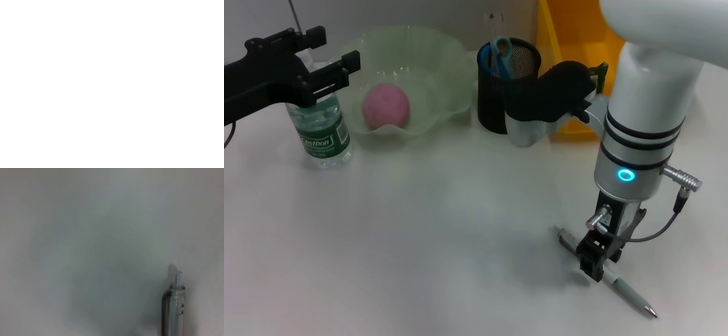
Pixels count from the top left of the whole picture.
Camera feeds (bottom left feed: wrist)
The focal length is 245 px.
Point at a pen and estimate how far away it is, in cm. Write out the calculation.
Position in the image: (174, 316)
Edge pixels: (161, 308), (183, 309)
Span in the image = sqrt((183 - 161)**2 + (309 - 308)**2) = 22 px
Actual span ~ 1.5 cm
Depth = focal length * actual span / span in the image = 245 * 1.5 / 22 = 16.7 cm
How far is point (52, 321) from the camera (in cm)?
18.7
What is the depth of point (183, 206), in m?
0.18
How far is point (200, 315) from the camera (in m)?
0.18
